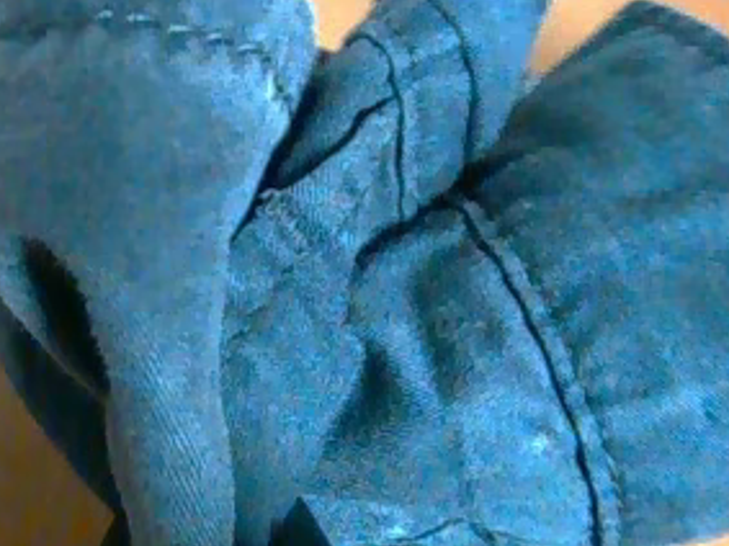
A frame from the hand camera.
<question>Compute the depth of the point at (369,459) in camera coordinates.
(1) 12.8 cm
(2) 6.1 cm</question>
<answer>(1)</answer>
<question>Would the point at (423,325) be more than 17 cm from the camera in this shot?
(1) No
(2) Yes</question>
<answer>(1)</answer>
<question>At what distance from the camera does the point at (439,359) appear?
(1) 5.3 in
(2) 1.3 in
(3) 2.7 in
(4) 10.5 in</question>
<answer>(1)</answer>
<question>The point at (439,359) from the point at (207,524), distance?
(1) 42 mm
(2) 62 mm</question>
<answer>(2)</answer>
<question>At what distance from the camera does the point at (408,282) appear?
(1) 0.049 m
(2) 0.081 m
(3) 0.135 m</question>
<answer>(3)</answer>
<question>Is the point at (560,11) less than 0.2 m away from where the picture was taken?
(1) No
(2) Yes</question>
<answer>(1)</answer>
